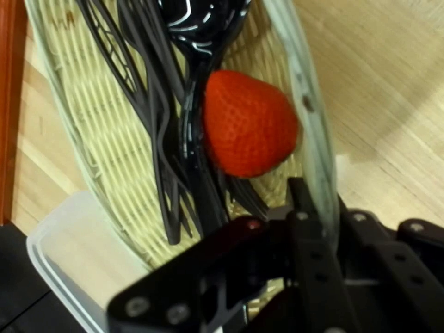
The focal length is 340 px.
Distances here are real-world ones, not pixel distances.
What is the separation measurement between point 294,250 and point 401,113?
145 millimetres

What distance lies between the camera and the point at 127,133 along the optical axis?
0.753ft

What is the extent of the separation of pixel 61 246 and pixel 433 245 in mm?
505

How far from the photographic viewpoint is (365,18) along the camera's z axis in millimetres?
185

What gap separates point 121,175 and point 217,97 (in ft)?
0.332

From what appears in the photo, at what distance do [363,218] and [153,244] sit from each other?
14.4 centimetres

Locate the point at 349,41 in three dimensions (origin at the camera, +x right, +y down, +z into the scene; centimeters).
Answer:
(7.5, -7.4, 19.4)

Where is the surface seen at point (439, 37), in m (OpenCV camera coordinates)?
(0.116, -0.069, 0.172)

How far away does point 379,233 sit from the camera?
112 millimetres

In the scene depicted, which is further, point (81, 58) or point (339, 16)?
point (81, 58)

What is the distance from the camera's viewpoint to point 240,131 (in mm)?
152

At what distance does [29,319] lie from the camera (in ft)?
6.524

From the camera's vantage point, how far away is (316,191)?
131 mm

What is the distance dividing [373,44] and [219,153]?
0.112 m

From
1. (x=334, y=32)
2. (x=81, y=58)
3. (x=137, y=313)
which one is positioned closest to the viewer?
(x=137, y=313)

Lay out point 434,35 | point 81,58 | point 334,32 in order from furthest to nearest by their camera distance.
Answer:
point 81,58
point 334,32
point 434,35

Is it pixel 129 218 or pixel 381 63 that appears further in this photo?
pixel 129 218

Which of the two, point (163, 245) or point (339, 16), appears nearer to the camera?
point (339, 16)

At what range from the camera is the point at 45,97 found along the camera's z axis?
366mm

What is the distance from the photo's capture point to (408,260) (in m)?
0.091

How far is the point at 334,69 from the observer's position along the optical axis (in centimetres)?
20.6

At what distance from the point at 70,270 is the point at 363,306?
527 mm

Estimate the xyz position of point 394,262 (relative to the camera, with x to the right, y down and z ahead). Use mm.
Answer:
(47, 27, 90)
